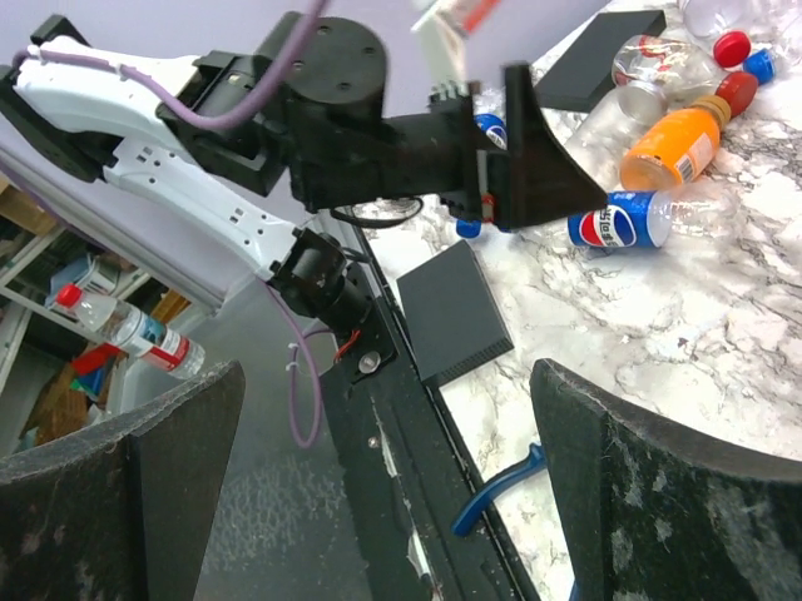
is the orange bottle at (x=674, y=150) left of the jaws no
In the direction the fingers point, how far is the orange bottle at (x=674, y=150) ahead of the jaws? Use centimeters. A rough figure will do. Answer in a sentence. Depth-wise, along the approach, the orange bottle at (x=674, y=150) lies in front of the fingers by 31 cm.
